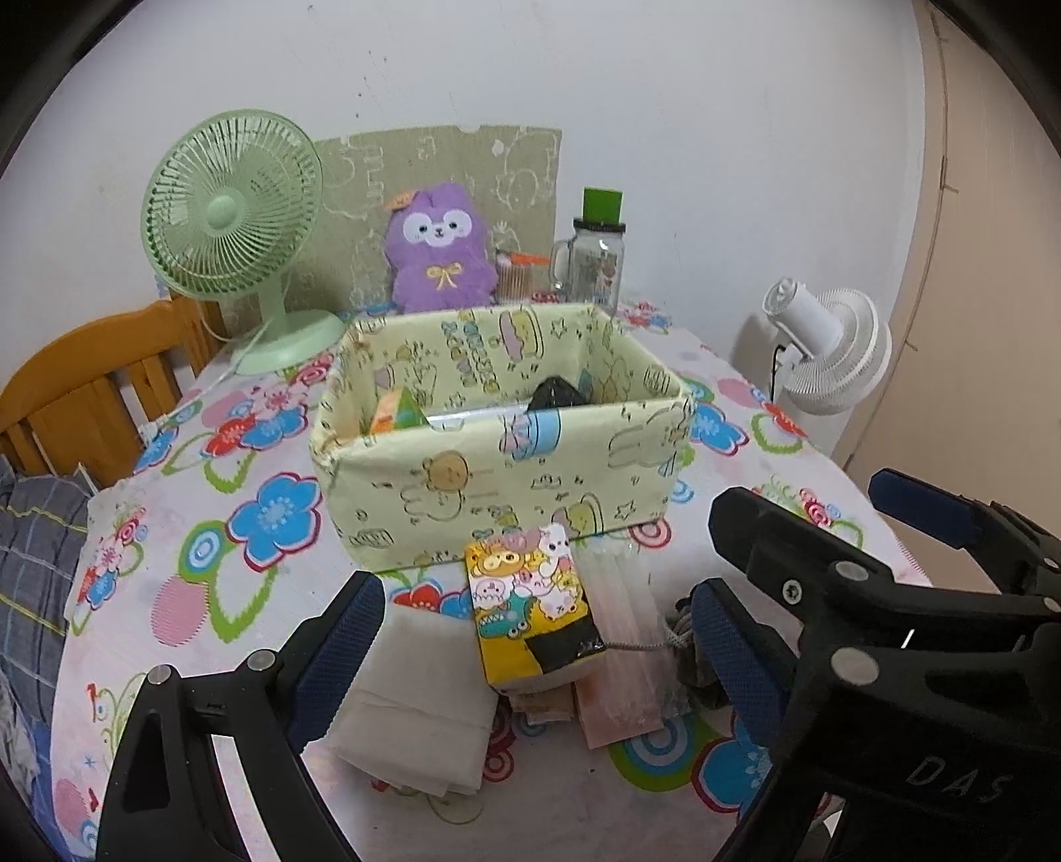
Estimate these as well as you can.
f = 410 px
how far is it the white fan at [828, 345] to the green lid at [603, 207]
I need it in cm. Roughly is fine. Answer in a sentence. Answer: The 3D distance between the white fan at [828, 345] and the green lid at [603, 207] comes to 50 centimeters.
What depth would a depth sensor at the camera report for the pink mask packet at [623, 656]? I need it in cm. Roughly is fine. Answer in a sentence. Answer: Along the camera's viewing axis, the pink mask packet at [623, 656] is 19 centimeters out.
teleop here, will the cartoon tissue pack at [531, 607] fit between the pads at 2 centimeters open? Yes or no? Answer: no
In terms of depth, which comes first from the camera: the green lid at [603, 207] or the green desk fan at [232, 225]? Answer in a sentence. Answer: Depth-wise, of the green lid at [603, 207] and the green desk fan at [232, 225], the nearer is the green desk fan.
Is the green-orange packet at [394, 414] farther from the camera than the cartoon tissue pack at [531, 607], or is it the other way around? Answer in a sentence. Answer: Between the green-orange packet at [394, 414] and the cartoon tissue pack at [531, 607], the one lying at greater depth is the green-orange packet.
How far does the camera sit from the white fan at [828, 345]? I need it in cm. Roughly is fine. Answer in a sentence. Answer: The camera is separated from the white fan at [828, 345] by 60 centimeters.
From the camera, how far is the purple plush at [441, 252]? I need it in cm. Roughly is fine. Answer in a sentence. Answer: From the viewpoint of this photo, the purple plush at [441, 252] is 45 centimeters away.
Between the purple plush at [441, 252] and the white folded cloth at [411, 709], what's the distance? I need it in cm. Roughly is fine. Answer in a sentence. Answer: The purple plush at [441, 252] and the white folded cloth at [411, 709] sit about 48 centimeters from each other.
